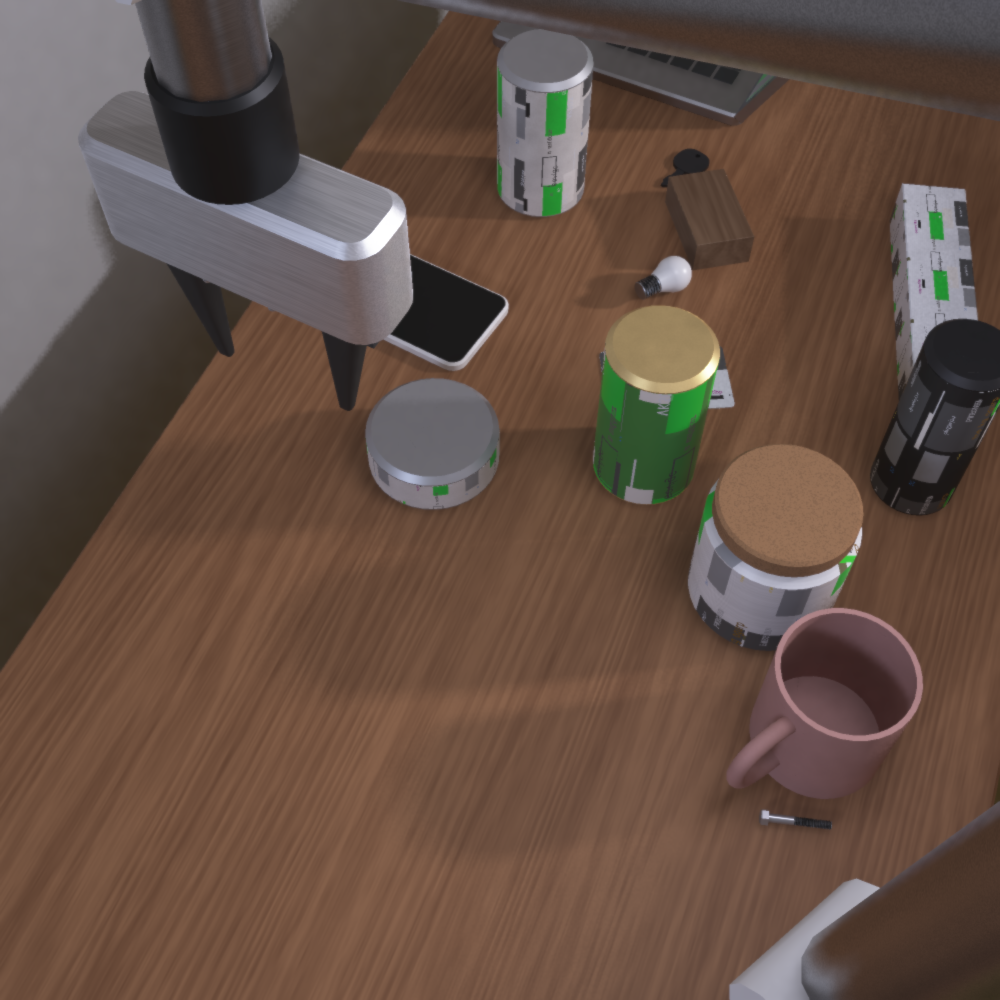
camera depth of the spot at pixel (34,395) (mm) ... 980
the block located at (709,219) depth (from camera) (mm) ... 927
nearer item, the can located at (433,443) vs the spot at pixel (323,109) ... can located at (433,443)
